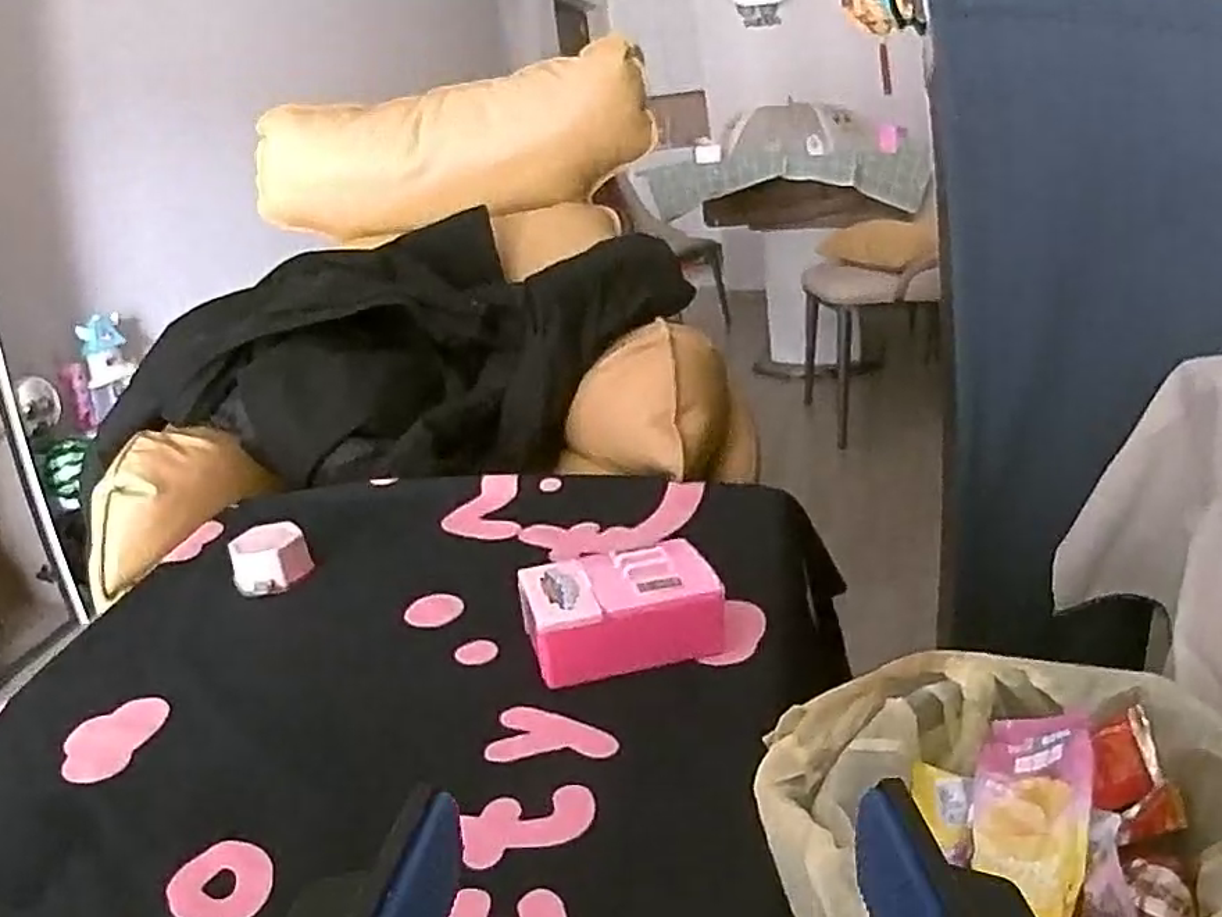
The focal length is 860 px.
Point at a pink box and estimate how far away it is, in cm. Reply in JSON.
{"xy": [636, 609], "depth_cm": 47.9}
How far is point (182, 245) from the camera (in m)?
2.338
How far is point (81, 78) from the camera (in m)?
1.782
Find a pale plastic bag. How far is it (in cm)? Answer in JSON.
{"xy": [921, 709], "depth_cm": 42.7}
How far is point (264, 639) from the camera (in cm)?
55.6
